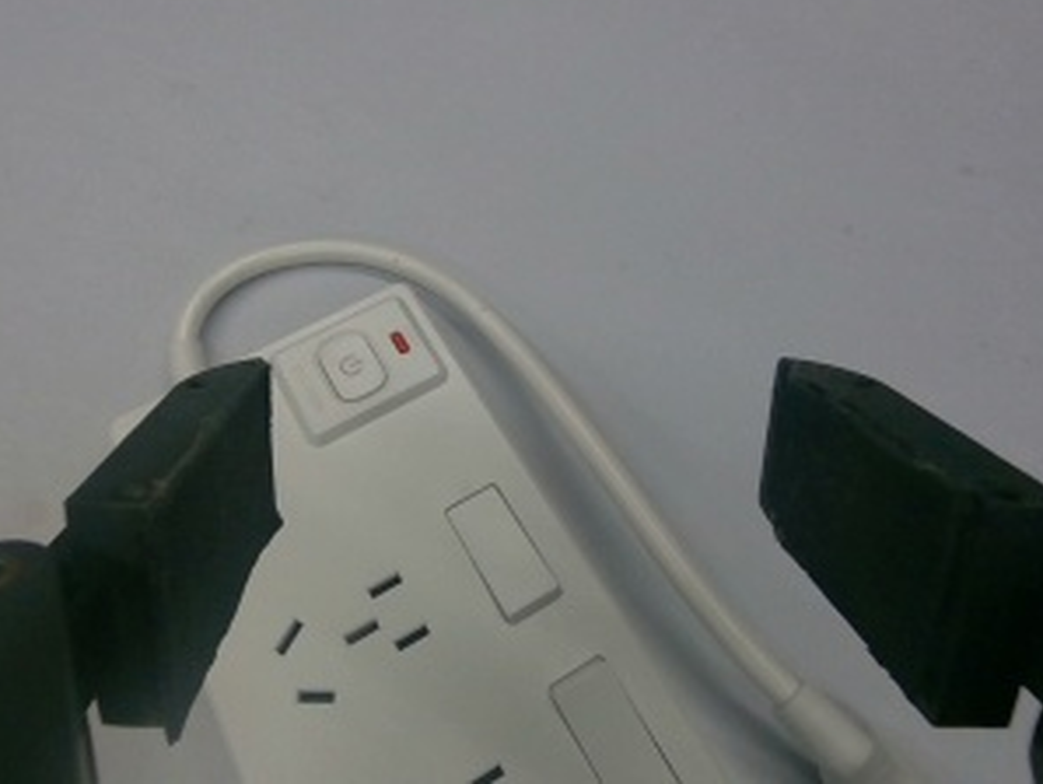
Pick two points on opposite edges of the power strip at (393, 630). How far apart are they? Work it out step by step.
Physical size ~ 8.4 cm
Endpoints: (228, 743), (558, 520)
Size in the image = sqrt((558 - 228)**2 + (743 - 520)**2) = 398 px
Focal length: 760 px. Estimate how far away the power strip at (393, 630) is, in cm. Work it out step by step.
Depth = focal length * physical size / size in the image = 760 * 8.4 / 398 = 16.0 cm
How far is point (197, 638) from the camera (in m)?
0.07
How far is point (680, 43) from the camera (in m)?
0.28
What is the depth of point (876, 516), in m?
0.08
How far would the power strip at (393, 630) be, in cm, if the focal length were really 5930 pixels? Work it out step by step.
Depth = focal length * physical size / size in the image = 5930 * 8.4 / 398 = 125.2 cm
